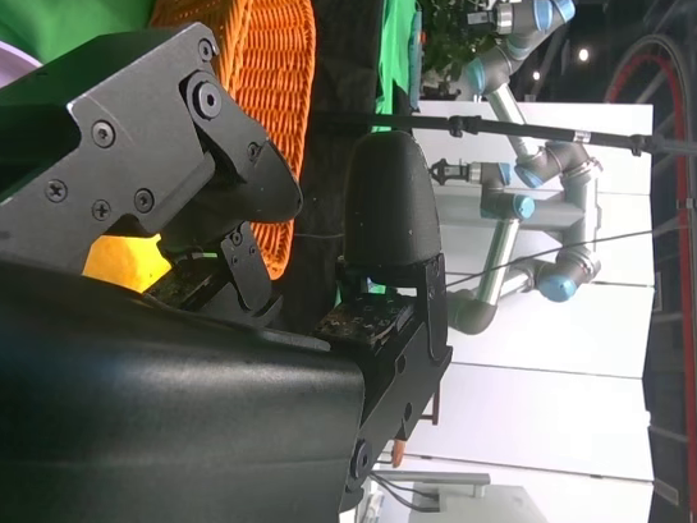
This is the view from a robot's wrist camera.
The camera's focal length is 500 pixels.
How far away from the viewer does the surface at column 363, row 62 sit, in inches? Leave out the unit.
39.1

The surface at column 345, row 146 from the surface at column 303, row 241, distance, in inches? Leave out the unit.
8.2

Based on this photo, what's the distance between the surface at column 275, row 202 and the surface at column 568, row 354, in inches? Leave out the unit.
82.6

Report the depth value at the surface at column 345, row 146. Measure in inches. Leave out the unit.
38.7

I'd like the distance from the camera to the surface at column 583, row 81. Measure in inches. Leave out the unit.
196.2

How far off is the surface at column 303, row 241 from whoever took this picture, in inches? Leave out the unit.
37.5

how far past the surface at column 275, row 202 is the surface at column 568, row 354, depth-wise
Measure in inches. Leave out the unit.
72.5

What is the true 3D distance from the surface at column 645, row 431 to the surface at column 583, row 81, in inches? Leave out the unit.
165.8

